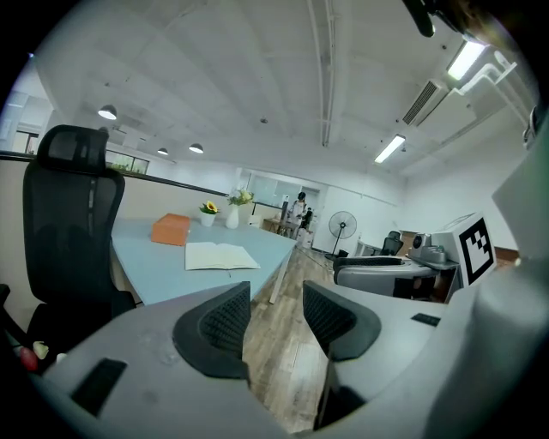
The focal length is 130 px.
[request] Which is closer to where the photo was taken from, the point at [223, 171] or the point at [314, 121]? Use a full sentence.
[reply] Depth-wise, of the point at [223, 171] and the point at [314, 121], the nearer is the point at [314, 121].
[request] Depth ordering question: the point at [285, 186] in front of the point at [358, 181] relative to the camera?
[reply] no
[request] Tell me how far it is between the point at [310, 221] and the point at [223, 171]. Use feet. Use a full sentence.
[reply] The real-world distance between the point at [310, 221] and the point at [223, 171] is approximately 12 feet.
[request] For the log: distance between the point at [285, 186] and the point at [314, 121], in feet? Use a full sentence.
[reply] The point at [285, 186] and the point at [314, 121] sit about 8 feet from each other.
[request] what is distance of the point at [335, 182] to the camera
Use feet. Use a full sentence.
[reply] Relative to the camera, the point at [335, 182] sits at a depth of 12 feet.
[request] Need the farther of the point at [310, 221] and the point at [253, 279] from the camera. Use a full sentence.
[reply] For the point at [310, 221] versus the point at [253, 279], the deeper object is the point at [310, 221].
